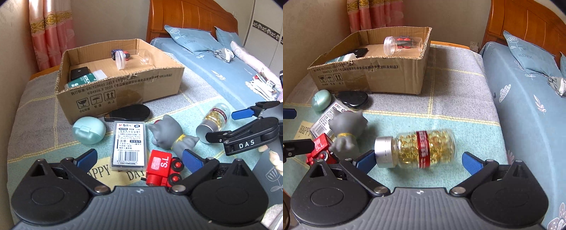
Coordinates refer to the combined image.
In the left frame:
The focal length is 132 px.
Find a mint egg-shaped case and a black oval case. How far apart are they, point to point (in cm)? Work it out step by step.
Mint egg-shaped case: at (88, 130), depth ≈ 20.0 cm
Black oval case: at (129, 113), depth ≈ 24.4 cm
Offset in the image plane ≈ 6.9 cm
Depth offset = 24.4 - 20.0 = 4.4 cm
Total distance = √(offset in the image plane² + depth offset²) = √(6.9² + 4.4²) = 8.2 cm
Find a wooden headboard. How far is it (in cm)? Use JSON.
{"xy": [185, 19], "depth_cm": 104.1}
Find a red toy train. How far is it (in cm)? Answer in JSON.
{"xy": [162, 168], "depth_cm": 16.3}
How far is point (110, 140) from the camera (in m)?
0.22
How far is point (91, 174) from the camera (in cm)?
17.5
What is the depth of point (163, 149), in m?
0.21
